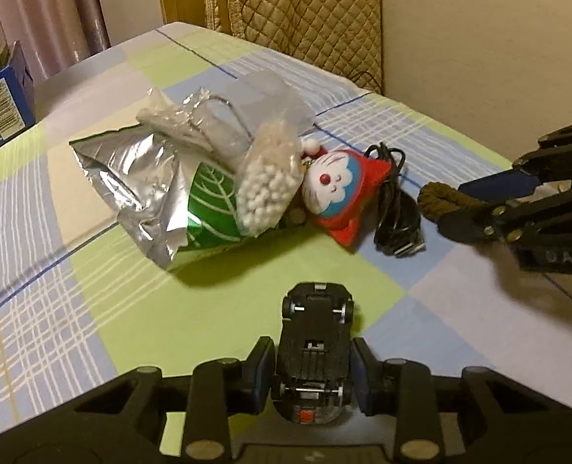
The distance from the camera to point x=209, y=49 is 45.9 centimetres.
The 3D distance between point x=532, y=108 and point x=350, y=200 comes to 65.7 centimetres.
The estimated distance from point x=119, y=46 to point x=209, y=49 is 21.4 centimetres.
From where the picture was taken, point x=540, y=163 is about 17.3 centimetres away.
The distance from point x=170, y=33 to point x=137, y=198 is 46.2 centimetres.
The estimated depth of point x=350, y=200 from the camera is 19.4 centimetres.
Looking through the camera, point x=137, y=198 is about 22.1 centimetres away.
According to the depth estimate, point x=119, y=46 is 53.7 centimetres from the camera.
